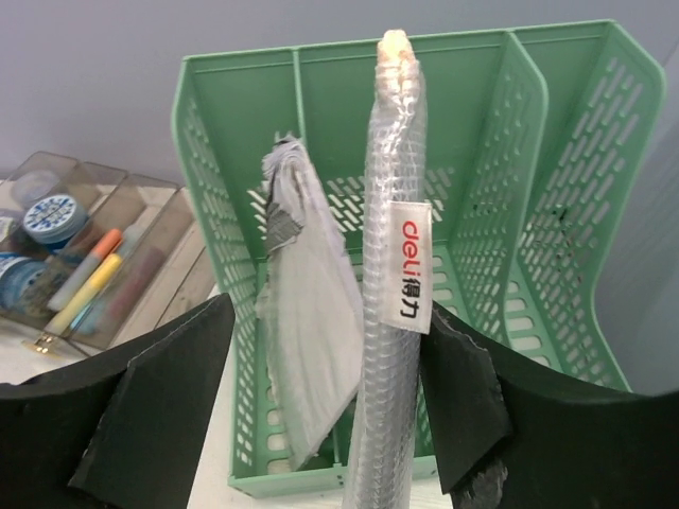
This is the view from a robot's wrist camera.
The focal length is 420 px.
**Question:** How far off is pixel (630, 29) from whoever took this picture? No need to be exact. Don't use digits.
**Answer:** Fifteen inches.

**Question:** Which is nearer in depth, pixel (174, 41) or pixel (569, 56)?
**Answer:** Pixel (569, 56).

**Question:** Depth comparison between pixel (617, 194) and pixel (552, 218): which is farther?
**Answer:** Pixel (552, 218).

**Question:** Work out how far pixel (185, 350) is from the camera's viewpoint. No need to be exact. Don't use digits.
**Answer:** Four inches.

